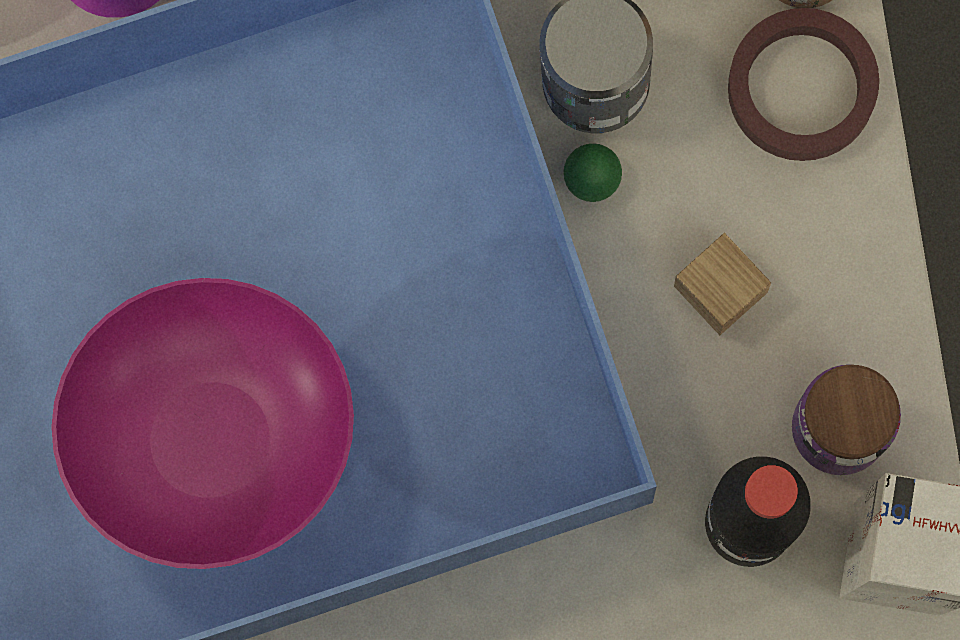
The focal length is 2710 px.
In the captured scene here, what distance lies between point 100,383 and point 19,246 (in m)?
0.146

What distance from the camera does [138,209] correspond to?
6.121 feet

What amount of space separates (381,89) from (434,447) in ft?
0.825

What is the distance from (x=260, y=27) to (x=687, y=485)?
43.0 centimetres

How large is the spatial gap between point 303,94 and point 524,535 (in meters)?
0.357

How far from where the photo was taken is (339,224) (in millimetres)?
1858

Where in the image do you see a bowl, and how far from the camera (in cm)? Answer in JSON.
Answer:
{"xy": [202, 423], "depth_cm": 178.4}

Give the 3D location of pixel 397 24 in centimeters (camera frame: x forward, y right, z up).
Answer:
(187.8, -5.7, 20.5)

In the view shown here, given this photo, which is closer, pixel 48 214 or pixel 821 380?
pixel 821 380

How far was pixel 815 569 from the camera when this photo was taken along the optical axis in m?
1.811

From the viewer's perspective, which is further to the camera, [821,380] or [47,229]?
[47,229]

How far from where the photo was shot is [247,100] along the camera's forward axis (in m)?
1.874

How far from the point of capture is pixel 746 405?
6.005ft

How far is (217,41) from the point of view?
1.869m

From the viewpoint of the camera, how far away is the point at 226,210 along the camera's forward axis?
186.3cm

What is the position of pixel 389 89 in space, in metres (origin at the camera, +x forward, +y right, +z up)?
(1.871, -0.063, 0.159)

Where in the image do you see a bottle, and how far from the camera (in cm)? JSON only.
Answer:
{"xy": [757, 511], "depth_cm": 158.8}

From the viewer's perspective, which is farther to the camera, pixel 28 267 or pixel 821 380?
pixel 28 267

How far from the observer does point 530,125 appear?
1.743m
